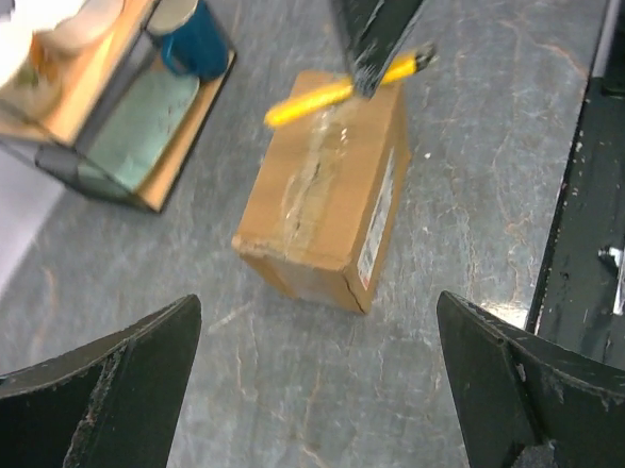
**Question:** How far is the fingertip position from the yellow utility knife?
a) 0.11 metres b) 0.20 metres c) 0.06 metres d) 0.38 metres
**Answer:** b) 0.20 metres

**Question:** After a 0.081 metres push forward along its pointing axis, is the end effector still shy of the box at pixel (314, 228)?
a) Yes b) No
**Answer:** a) Yes

